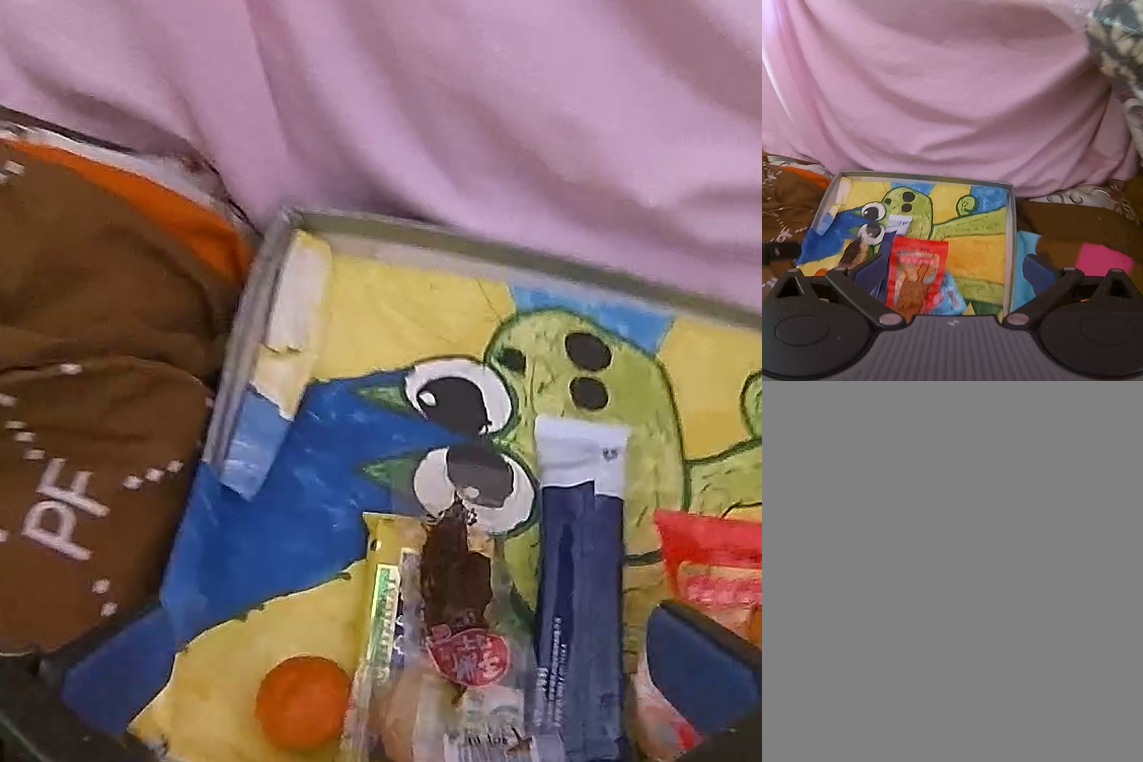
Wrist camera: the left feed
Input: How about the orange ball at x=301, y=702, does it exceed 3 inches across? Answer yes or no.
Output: no
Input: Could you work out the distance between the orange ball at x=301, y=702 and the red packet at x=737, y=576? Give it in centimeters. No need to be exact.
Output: In the real scene, the orange ball at x=301, y=702 and the red packet at x=737, y=576 are separated by 18 centimeters, point to point.
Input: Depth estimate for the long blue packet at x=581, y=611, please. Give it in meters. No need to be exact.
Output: In this image, the depth of the long blue packet at x=581, y=611 is roughly 0.30 meters.
